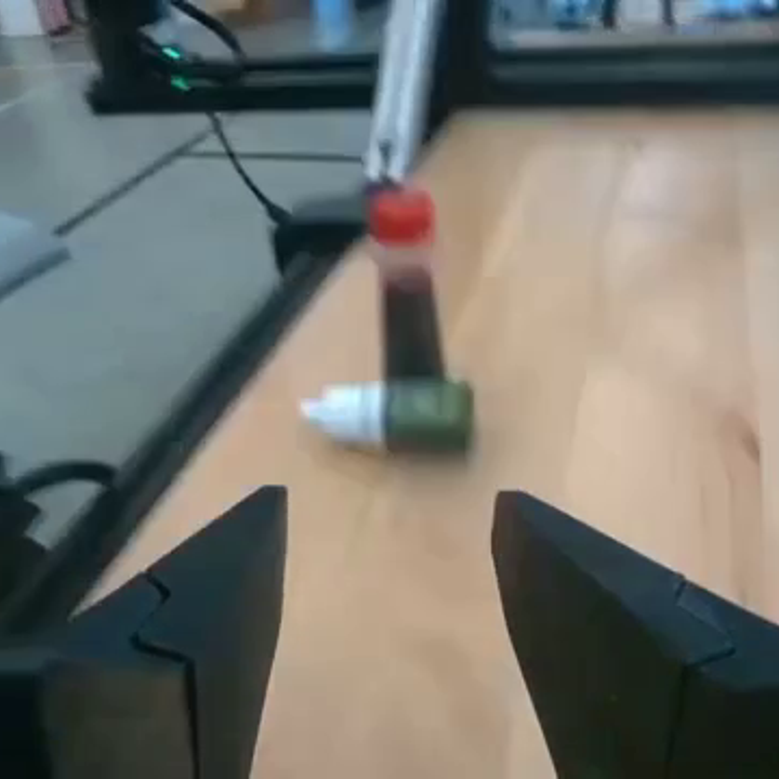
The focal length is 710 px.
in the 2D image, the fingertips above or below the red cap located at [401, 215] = below
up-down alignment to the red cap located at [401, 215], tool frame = up 0.04 metres
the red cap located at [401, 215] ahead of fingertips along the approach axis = 0.08 metres
